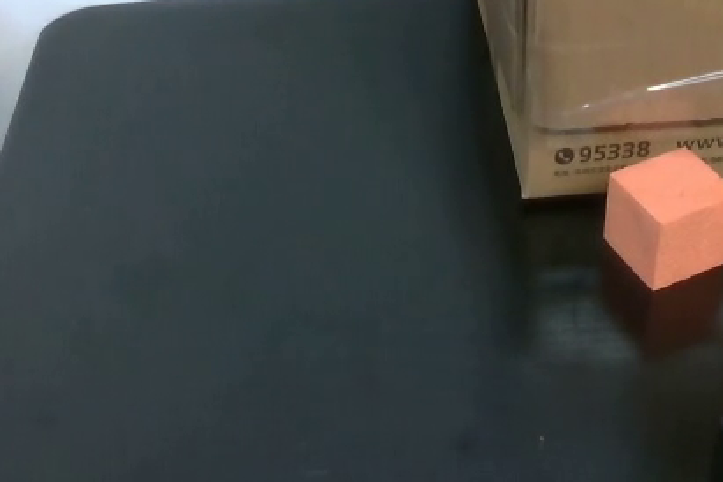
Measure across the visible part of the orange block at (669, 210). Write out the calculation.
Real size ≈ 4.9 cm
Edges: (650, 158), (694, 275)
Size in pixels = √((694 - 650)² + (275 - 158)²) = 125 px
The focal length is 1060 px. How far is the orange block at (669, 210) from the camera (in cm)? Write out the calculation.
Depth = focal length × real size / size in pixels = 1060 × 4.9 / 125 = 41.6 cm
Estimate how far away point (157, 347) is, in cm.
41.2
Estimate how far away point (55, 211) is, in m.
0.48
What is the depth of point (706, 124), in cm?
43.1
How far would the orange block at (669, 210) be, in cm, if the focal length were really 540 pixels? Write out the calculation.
Depth = focal length × real size / size in pixels = 540 × 4.9 / 125 = 21.2 cm
